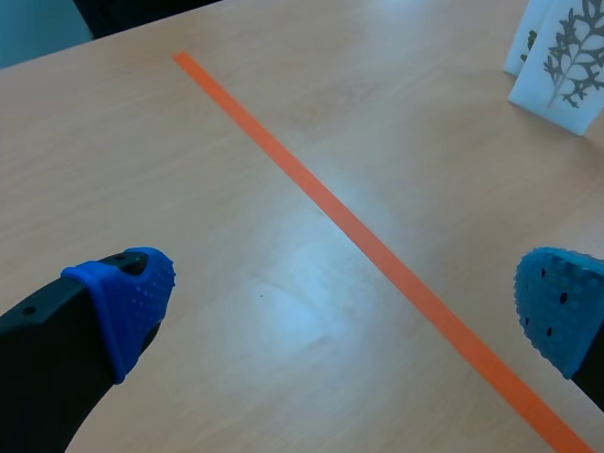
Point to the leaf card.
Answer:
(579, 55)

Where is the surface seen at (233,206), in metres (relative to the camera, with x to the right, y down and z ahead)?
(-0.060, -0.018, 0.387)

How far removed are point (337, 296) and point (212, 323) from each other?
9.6 cm

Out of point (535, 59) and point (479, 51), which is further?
point (479, 51)

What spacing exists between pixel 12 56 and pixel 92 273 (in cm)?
97.9

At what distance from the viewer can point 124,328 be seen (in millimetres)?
93

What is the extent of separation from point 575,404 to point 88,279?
12.59 inches

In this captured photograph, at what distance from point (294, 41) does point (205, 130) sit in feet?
0.622

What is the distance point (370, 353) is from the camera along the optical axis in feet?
0.999

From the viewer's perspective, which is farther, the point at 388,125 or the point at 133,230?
the point at 388,125

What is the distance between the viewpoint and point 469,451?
26.4 centimetres

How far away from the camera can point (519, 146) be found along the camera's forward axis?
434mm

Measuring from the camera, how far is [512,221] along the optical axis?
37.7 cm

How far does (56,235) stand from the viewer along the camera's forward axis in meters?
0.368

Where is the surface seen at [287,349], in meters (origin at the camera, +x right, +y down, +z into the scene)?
(-0.010, 0.088, 0.307)

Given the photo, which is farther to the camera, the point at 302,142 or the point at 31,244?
the point at 302,142

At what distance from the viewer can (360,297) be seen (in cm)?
33.1

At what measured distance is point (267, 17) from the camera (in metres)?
0.585
